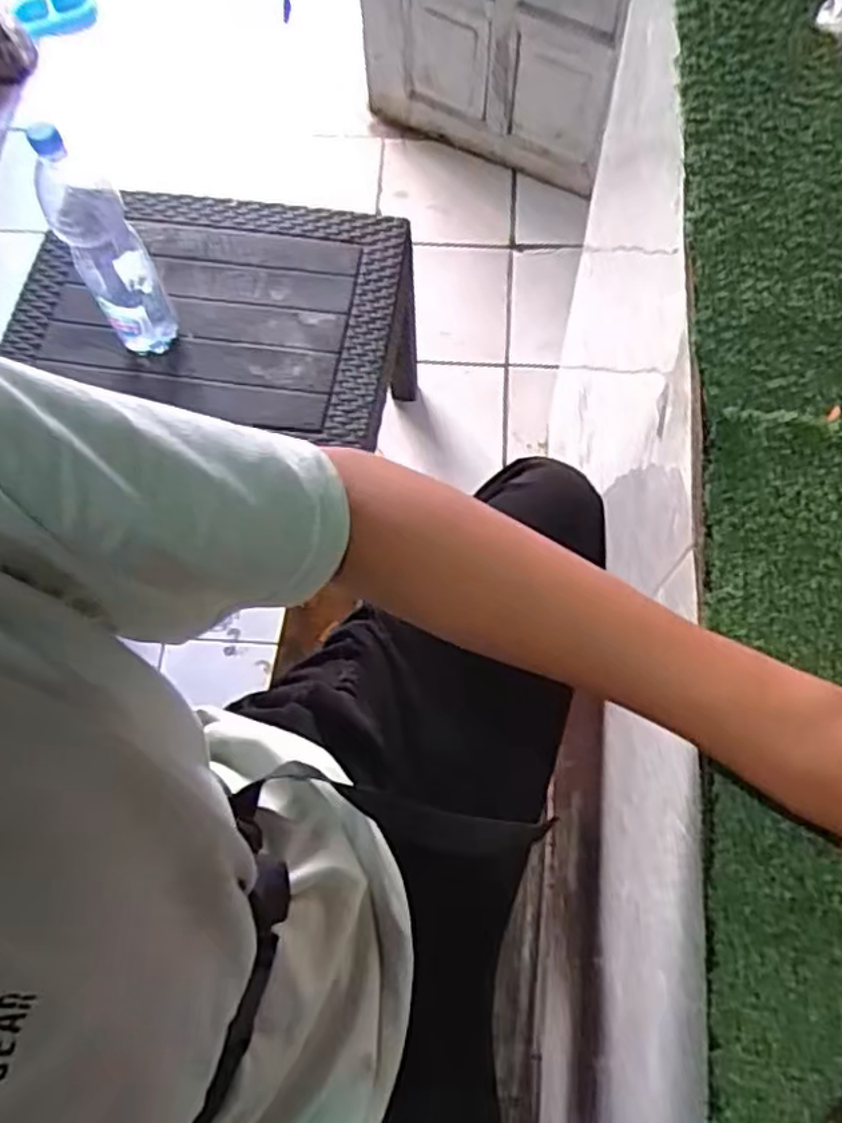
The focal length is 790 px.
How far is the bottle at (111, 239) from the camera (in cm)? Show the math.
Edge pixels: (40, 122), (157, 354)
Physical size ≈ 31.2 cm
Size in pixels = √((157 − 40)² + (354 − 122)²) = 260 px
Distance from the camera = focal length × physical size ÷ size in pixels = 790 × 31.2 ÷ 260 = 94.8 cm
